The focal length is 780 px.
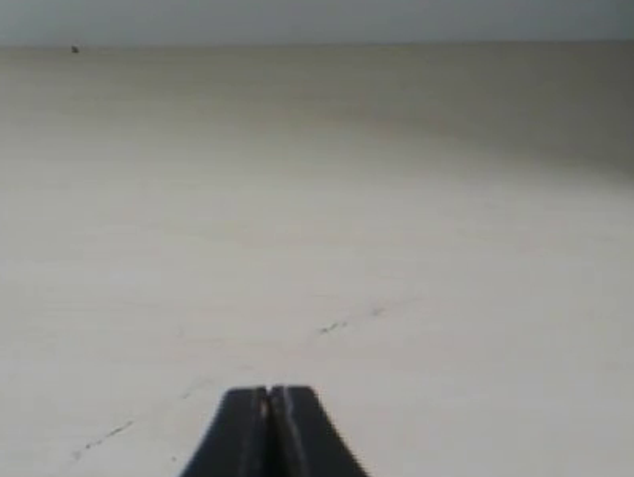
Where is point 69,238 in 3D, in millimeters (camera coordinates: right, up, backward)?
(-142, 0, -442)

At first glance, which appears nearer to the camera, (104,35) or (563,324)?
(563,324)

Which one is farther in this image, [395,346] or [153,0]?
[153,0]

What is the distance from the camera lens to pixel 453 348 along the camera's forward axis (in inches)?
14.56

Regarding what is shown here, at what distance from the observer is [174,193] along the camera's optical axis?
48.0 cm

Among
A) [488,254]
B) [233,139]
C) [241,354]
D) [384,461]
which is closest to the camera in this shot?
[384,461]

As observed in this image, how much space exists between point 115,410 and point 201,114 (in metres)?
0.283

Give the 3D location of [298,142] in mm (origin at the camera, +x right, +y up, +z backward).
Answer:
(-13, 65, -531)

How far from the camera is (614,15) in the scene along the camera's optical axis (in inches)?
25.54

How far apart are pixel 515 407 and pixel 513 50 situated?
386mm

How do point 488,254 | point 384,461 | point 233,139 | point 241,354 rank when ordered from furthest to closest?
point 233,139 > point 488,254 > point 241,354 > point 384,461

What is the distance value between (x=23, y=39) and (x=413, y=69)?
338mm

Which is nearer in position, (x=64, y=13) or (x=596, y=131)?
(x=596, y=131)

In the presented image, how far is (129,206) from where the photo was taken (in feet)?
1.539

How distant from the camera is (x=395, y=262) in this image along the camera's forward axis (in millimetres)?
423

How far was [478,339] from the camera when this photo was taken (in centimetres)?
37.6

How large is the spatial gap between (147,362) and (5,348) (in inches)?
2.80

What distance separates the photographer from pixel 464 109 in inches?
22.29

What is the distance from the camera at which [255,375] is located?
1.166 ft

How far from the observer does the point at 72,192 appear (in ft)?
1.583

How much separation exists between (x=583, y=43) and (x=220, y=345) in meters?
0.439

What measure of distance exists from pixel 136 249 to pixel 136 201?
0.161ft

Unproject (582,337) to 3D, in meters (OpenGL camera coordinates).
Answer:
(0.123, -0.046, -0.377)
